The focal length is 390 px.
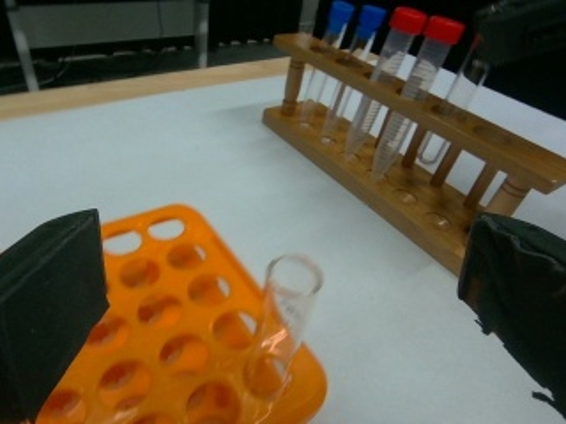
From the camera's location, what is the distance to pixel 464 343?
22.7 centimetres

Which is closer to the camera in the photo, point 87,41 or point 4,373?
point 4,373

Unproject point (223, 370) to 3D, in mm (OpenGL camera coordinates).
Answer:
(-22, -57, -137)

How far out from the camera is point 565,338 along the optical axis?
0.218 ft

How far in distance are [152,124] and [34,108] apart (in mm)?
145

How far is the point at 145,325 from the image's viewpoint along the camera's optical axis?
14.6cm

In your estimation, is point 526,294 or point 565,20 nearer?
point 526,294

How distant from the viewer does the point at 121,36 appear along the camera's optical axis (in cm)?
156.1

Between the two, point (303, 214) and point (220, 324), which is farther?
point (303, 214)

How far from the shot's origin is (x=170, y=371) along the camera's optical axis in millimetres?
135

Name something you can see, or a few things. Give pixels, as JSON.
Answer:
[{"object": "clear uncapped tube", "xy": [273, 340]}]

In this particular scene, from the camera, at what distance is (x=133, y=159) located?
30.8 centimetres

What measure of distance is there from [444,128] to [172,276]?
0.607 ft

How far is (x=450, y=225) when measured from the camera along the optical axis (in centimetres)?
28.5

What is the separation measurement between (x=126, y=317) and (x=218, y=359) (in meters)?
0.04

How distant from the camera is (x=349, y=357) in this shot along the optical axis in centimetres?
20.6

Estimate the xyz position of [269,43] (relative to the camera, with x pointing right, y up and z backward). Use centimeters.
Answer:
(-9.3, 112.2, -255.1)

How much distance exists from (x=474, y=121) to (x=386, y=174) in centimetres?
8.4
